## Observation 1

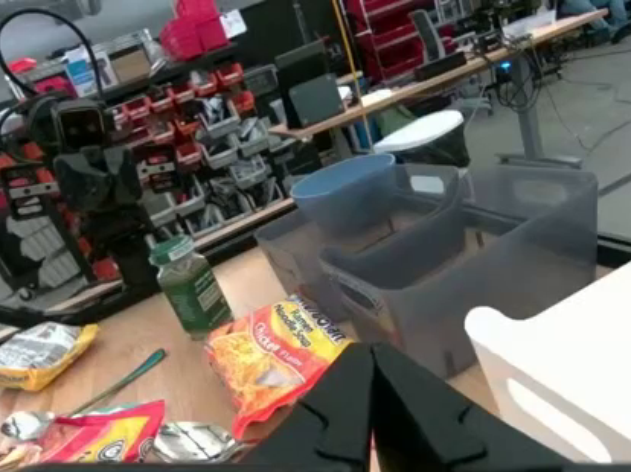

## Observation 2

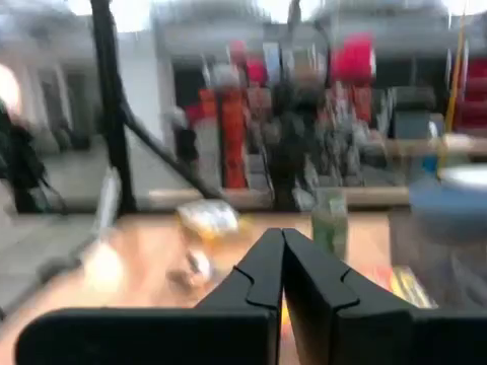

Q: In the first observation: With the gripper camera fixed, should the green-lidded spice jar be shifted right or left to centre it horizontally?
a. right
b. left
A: a
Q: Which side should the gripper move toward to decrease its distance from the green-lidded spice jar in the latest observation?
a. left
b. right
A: b
